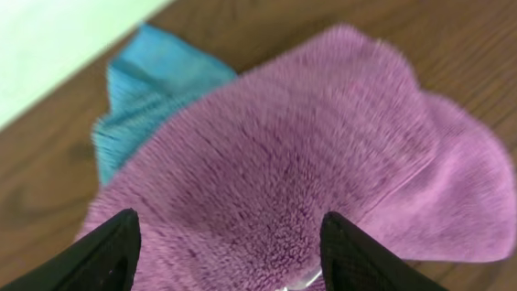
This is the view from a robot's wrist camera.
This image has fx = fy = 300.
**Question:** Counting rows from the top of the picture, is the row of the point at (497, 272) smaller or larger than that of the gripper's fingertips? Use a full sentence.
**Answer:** The row number is larger for the point at (497, 272).

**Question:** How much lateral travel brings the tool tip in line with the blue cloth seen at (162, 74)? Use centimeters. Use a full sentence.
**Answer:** To be in line with the blue cloth seen at (162, 74), the fingertips should slide 5.6cm to the left.

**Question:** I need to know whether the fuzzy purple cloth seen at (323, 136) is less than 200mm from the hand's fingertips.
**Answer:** yes

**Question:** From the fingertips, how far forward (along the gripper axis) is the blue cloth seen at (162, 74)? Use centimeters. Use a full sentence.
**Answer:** In the gripper's forward direction, the gap from the tips to the blue cloth seen at (162, 74) measures 17.0cm.

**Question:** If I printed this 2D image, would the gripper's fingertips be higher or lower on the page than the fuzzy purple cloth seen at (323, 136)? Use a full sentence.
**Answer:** The gripper's fingertips are lower in the 2D image.

